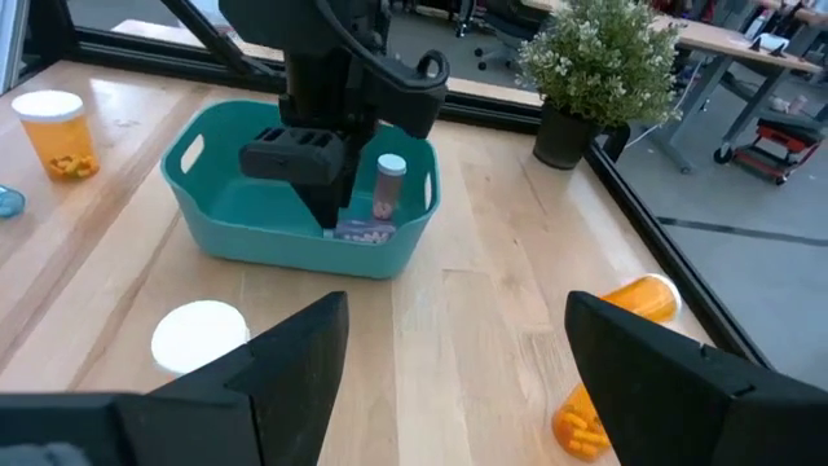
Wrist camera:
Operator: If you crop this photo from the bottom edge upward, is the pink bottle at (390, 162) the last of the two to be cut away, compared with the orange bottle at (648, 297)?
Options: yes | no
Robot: yes
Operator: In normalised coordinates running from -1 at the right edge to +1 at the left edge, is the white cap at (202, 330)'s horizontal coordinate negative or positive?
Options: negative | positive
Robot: positive
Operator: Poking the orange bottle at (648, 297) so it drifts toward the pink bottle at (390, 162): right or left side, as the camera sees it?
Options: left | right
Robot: right
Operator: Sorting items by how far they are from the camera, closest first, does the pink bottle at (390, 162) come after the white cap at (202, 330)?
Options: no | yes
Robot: yes
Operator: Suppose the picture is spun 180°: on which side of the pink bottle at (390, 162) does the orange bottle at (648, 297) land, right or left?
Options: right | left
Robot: left
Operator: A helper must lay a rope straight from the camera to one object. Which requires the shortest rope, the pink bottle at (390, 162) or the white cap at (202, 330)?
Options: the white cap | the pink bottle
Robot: the white cap
